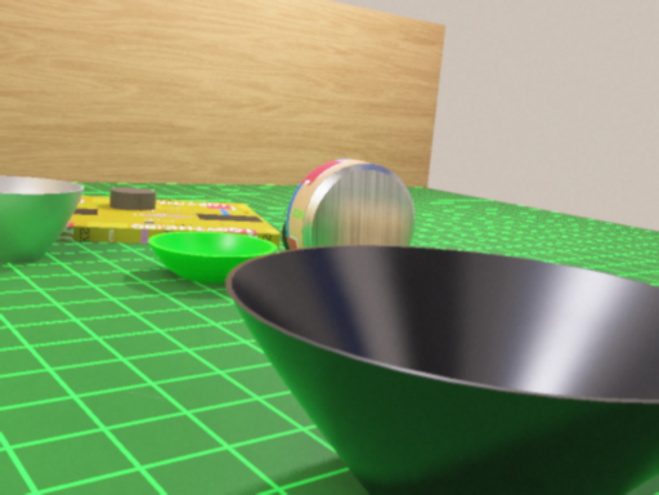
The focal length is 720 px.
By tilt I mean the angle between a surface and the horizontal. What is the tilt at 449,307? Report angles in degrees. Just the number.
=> 54
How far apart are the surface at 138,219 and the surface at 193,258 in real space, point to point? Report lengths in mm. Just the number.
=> 188
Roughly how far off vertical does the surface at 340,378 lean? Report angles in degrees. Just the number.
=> 31
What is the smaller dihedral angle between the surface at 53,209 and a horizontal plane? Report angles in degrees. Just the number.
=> 69
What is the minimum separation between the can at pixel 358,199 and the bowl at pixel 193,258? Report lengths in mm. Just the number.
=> 8
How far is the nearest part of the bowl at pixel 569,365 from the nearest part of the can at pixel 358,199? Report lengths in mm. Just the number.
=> 157
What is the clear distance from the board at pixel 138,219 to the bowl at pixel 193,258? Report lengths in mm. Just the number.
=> 67
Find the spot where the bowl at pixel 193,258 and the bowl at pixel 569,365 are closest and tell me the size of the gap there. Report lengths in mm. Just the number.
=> 165
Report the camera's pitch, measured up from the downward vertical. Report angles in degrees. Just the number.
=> 80
